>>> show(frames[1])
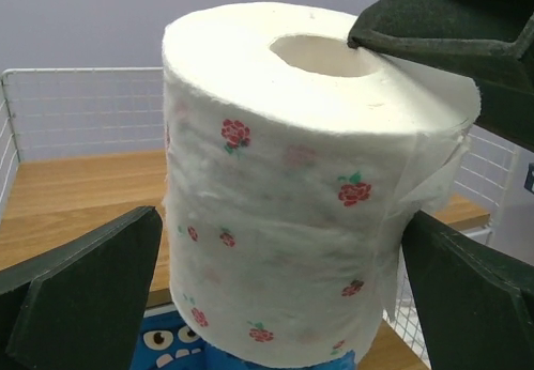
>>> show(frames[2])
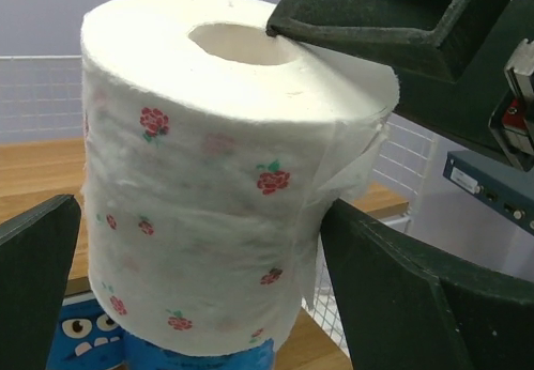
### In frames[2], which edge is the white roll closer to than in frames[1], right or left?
Left

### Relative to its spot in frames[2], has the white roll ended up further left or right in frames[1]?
Right

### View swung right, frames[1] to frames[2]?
Yes

